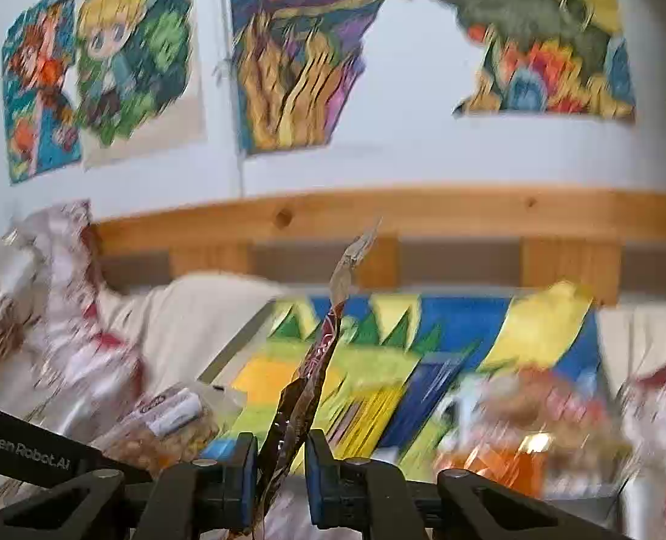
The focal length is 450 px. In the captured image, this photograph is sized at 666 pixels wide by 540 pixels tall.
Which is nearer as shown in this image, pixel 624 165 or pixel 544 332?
pixel 544 332

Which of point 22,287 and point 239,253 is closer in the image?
point 22,287

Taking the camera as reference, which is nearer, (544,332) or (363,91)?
(544,332)

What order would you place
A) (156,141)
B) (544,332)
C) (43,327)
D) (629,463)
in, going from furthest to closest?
(156,141) → (43,327) → (544,332) → (629,463)

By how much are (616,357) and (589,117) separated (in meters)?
0.30

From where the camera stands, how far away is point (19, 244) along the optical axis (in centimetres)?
45.7

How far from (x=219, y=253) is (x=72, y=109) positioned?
16.76 inches

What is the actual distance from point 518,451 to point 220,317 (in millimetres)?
363

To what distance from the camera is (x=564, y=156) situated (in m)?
0.49

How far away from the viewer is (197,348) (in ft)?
1.52

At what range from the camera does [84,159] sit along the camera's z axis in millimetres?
689

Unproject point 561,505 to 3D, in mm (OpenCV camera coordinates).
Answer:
(136, 128, 212)

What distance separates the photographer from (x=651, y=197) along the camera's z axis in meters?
0.40

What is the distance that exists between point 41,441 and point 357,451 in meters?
0.23

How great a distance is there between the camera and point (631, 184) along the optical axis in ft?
1.53

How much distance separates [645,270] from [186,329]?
0.53m

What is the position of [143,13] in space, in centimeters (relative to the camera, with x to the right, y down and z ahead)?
(-28.4, -42.8, 60.1)

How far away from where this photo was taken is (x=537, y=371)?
27.4 cm

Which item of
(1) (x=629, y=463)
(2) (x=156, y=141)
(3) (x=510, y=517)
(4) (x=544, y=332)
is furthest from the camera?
(2) (x=156, y=141)

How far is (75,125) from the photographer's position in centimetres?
68.0

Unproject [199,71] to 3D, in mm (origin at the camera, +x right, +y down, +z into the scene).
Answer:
(-184, -295, 596)

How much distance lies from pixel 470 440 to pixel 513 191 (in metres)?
0.27

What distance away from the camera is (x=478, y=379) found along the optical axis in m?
0.37
